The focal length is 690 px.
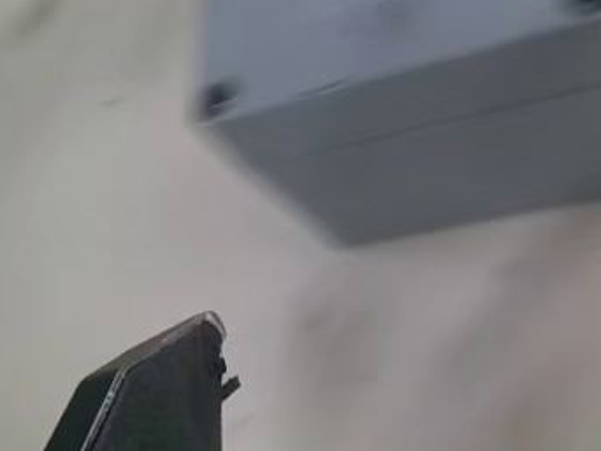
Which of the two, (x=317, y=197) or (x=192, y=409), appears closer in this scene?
(x=192, y=409)

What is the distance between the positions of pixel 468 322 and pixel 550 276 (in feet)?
0.062

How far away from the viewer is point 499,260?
5.30 inches

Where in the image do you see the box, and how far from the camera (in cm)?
(405, 30), 10.4 cm

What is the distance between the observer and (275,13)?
0.118 meters

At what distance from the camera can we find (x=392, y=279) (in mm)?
148

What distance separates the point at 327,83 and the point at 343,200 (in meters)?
0.035

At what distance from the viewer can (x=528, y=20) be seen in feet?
0.314

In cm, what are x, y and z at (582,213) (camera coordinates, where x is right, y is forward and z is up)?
(5.7, 13.3, 0.2)

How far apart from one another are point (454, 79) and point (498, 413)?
0.060 m

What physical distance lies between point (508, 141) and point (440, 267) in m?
0.036

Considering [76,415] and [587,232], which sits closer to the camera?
[76,415]

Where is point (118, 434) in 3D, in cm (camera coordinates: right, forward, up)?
(-1.9, 7.6, -2.3)

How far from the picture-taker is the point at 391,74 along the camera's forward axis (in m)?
0.103

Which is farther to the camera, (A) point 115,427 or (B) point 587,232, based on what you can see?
(B) point 587,232

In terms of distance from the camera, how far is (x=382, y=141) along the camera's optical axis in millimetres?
120

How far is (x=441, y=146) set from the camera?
4.75 inches

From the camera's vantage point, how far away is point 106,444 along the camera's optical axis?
7.4cm
